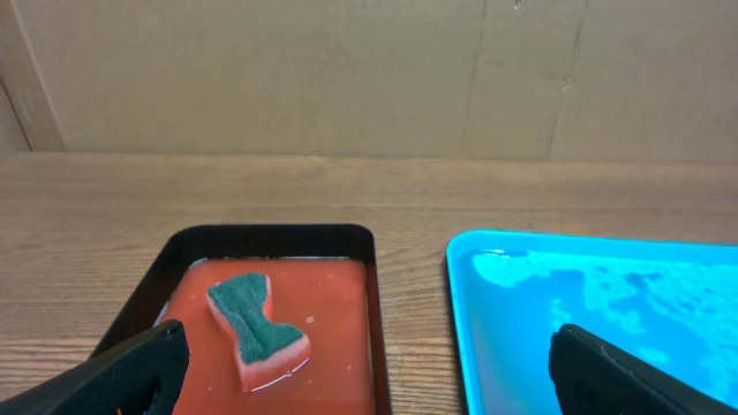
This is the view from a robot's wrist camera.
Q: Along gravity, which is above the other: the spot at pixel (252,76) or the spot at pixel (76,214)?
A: spot at pixel (252,76)
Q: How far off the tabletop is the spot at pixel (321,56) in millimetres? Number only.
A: 153
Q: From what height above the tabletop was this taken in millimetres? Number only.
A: 242
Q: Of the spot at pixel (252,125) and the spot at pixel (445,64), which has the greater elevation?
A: spot at pixel (445,64)
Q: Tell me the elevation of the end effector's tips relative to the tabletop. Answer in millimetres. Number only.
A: 164
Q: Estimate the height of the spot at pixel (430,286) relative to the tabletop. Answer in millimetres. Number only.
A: 0
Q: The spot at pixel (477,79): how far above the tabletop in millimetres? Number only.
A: 125
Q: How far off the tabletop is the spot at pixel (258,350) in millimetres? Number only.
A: 29
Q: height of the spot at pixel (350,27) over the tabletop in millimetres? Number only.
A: 191
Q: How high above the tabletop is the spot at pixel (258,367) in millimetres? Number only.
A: 22
